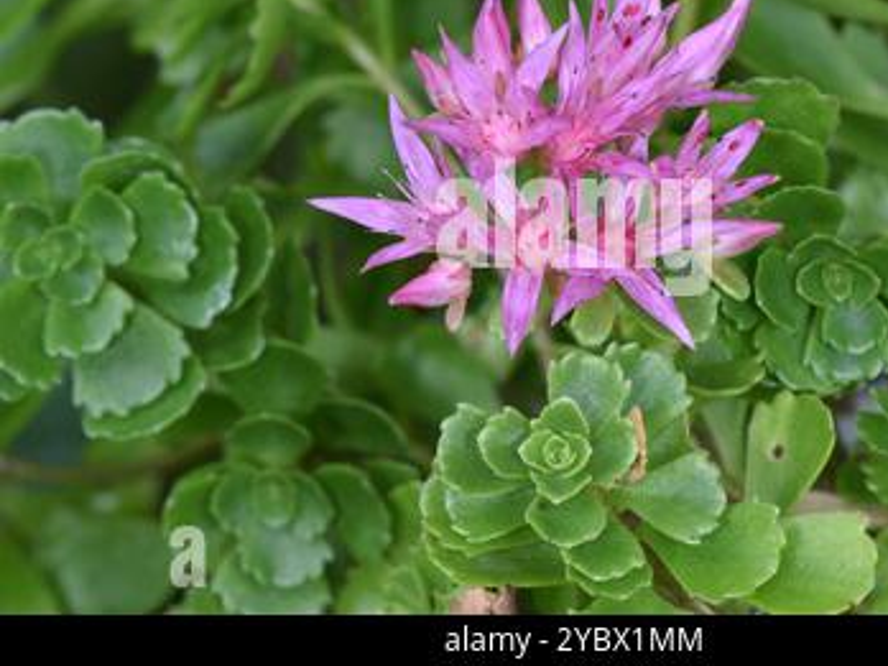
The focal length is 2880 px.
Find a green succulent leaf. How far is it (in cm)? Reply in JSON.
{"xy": [820, 567], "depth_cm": 28.3}
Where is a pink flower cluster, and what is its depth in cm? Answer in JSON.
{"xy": [567, 146], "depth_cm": 27.5}
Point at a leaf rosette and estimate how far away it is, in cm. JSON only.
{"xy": [572, 481], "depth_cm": 27.8}
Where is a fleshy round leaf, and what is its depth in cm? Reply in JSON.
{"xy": [725, 555], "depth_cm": 28.2}
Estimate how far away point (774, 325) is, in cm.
29.5
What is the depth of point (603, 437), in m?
0.28
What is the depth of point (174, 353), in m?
0.31
